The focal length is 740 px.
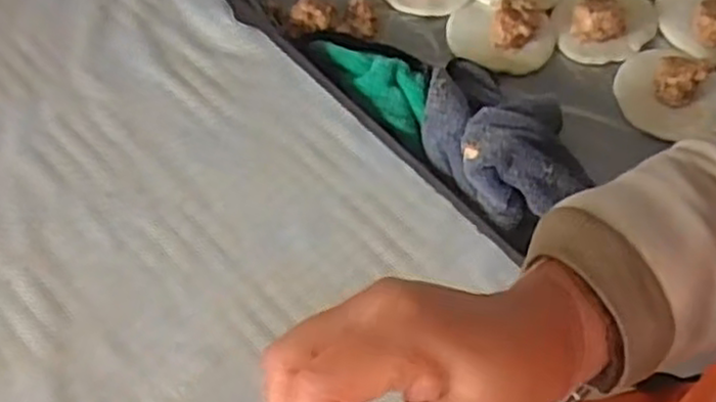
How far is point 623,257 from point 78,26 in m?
0.484

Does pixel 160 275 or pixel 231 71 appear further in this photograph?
pixel 231 71

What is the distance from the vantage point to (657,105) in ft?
1.863

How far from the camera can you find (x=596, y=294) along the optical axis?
0.273 metres

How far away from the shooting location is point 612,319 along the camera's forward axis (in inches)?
10.66

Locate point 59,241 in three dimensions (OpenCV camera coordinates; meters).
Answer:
(-0.195, 0.028, 0.503)

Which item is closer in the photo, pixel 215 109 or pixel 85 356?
pixel 85 356

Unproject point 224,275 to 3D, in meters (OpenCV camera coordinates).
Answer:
(-0.086, 0.049, 0.487)

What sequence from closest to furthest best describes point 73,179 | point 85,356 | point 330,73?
point 85,356, point 73,179, point 330,73

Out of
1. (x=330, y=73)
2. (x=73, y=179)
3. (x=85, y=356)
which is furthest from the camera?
(x=330, y=73)

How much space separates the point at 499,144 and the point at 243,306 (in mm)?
194

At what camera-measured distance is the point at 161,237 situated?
19.83 inches

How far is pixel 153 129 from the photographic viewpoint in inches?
21.49

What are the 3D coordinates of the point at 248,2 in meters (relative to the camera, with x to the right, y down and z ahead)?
(-0.090, -0.163, 0.632)

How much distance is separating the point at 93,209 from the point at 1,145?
9.1cm

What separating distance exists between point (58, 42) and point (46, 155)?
0.356 feet

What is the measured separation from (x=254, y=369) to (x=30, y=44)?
0.326 meters

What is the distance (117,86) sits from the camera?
0.571 meters

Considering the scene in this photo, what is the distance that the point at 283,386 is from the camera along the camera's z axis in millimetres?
247

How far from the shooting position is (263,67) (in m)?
0.571

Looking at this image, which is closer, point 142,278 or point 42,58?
point 142,278

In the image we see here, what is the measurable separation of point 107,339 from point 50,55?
244 millimetres

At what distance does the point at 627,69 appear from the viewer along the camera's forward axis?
0.602m
